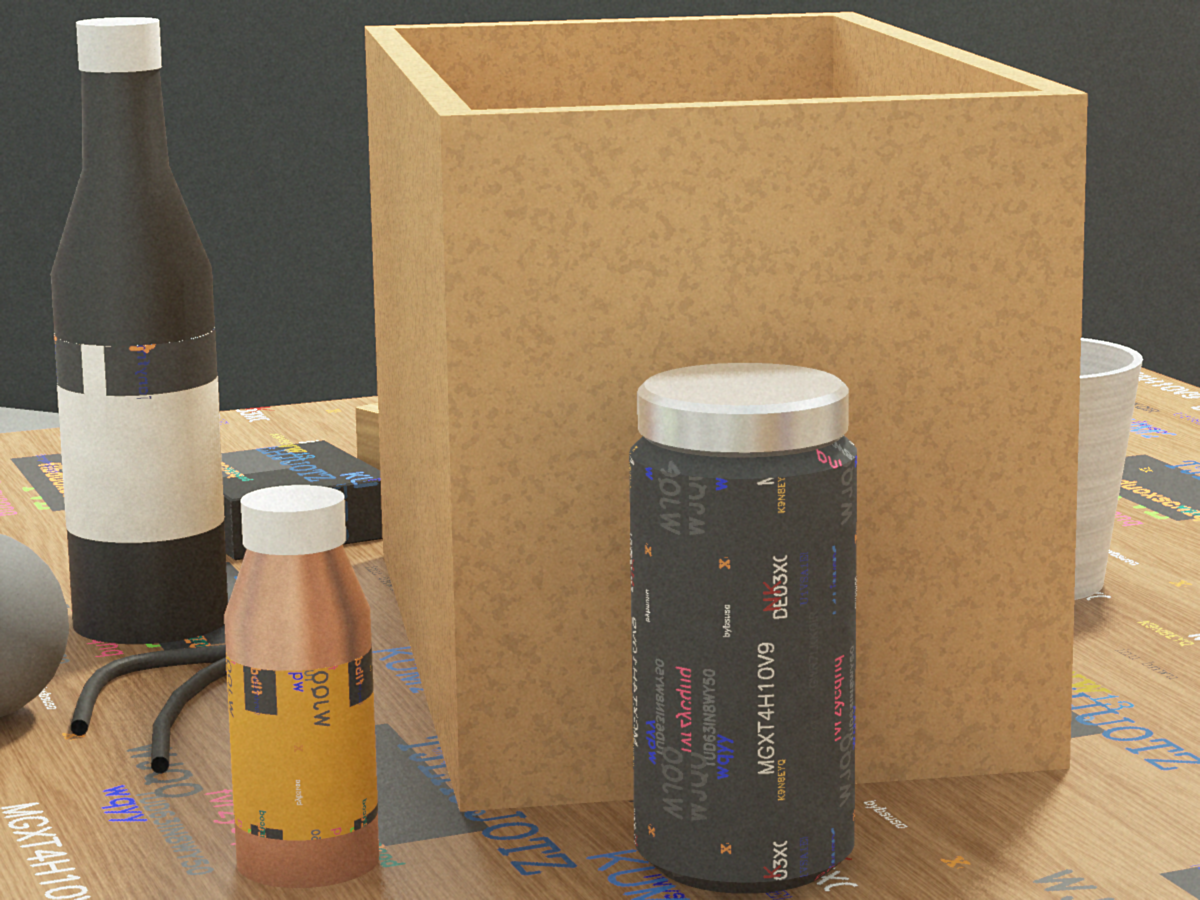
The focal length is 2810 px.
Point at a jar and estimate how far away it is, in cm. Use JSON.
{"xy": [743, 625], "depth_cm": 79.5}
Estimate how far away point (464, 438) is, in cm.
86.0
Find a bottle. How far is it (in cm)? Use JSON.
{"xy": [136, 365], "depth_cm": 103.8}
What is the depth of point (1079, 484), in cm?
108.1
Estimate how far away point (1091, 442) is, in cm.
107.7
